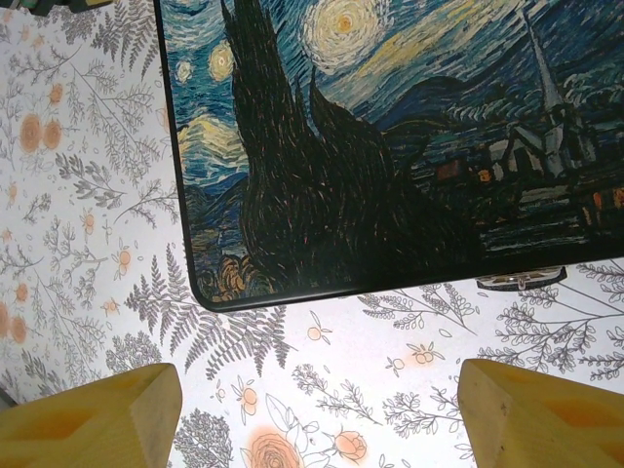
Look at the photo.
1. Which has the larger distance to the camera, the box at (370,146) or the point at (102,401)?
The box at (370,146).
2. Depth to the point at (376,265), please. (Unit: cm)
Approximately 12.1 centimeters.
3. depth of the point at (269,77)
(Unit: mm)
Approximately 141 millimeters.
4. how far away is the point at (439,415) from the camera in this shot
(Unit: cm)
Approximately 19.3 centimeters.
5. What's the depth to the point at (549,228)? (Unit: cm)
Approximately 9.9 centimeters.
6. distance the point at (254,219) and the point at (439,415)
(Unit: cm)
Approximately 14.0 centimeters.
